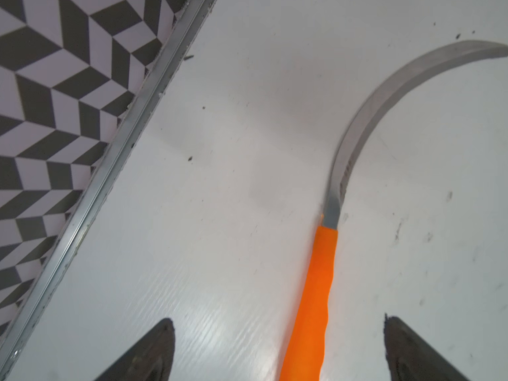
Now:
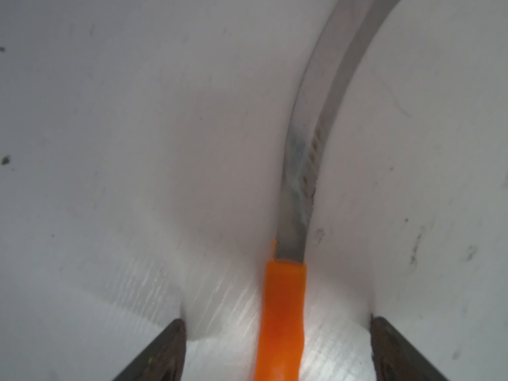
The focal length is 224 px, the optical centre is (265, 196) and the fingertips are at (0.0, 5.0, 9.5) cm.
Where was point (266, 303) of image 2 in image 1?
[313, 249]
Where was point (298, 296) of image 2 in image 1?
[332, 247]
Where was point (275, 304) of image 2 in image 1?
[320, 248]
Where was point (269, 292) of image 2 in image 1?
[316, 243]
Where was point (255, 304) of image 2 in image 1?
[305, 252]
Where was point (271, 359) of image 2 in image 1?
[315, 282]
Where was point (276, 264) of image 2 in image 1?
[321, 228]
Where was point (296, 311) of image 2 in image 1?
[330, 254]
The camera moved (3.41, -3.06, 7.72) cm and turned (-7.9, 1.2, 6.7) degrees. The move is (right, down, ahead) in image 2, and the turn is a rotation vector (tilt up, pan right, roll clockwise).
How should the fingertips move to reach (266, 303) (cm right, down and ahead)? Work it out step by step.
In image 1: (313, 249)
Lens distortion: small
Corrected for the turn = (313, 249) rotated by (7.9, -1.2, -6.7) degrees = (311, 212)
Parallax in y = 212 − 303 = -91 px
Pixels from centre = 212 − 196 = 16 px
Depth = (focal length × move down − pixels from centre × move ahead) ÷ parallax = (224 × (-3.06) − 16 × 7.72) ÷ (-91) = (-685.44 − 123.52) ÷ (-91) = -808.96 ÷ (-91) = 8.9 cm
Right of the camera ≈ 0.0 cm
Down from the camera ≈ 4.0 cm
Offset = (right, down, depth) − fingertips = (0.0, 4.0, 8.9) − (0.0, 5.0, 9.5) = (0.0, -1.0, -0.6) cm
Between the fingers? maybe
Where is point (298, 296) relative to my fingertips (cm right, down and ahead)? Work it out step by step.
In image 1: (332, 247)
Lens distortion: small
Corrected for the turn = (332, 247) rotated by (7.9, -1.2, -6.7) degrees = (329, 208)
Parallax in y = 208 − 296 = -88 px
Pixels from centre = 208 − 196 = 12 px
Depth = (focal length × move down − pixels from centre × move ahead) ÷ parallax = (224 × (-3.06) − 12 × 7.72) ÷ (-88) = (-685.44 − 92.64) ÷ (-88) = -778.08 ÷ (-88) = 8.8 cm
Right of the camera ≈ 1.3 cm
Down from the camera ≈ 3.7 cm
Offset = (right, down, depth) − fingertips = (1.3, 3.7, 8.8) − (0.0, 5.0, 9.5) = (1.3, -1.3, -0.7) cm
Between the fingers? maybe
